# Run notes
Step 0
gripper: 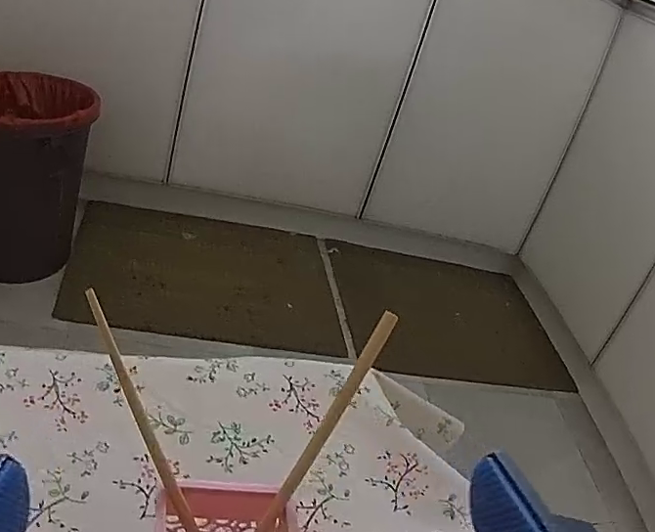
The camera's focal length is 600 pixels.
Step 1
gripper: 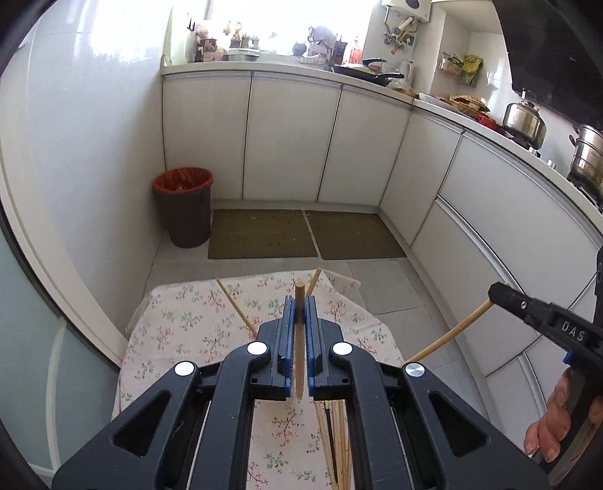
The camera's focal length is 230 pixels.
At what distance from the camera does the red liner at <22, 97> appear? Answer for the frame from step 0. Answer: 92.8 cm
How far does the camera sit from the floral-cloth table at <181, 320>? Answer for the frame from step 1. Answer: 44.5 cm
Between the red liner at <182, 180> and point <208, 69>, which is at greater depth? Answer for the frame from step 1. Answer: the red liner at <182, 180>
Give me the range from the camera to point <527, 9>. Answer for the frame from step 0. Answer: 105.2 cm
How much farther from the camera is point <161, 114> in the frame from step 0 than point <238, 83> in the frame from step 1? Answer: 29.7 cm
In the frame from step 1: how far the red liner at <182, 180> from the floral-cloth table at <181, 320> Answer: 73.7 cm
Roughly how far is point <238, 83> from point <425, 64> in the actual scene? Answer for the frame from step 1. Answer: 126.5 cm
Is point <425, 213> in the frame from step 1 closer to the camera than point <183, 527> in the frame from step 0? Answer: no
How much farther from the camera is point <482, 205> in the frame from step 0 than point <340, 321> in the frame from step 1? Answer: 77.5 cm
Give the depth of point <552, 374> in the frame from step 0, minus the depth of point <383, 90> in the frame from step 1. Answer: 29.4 cm
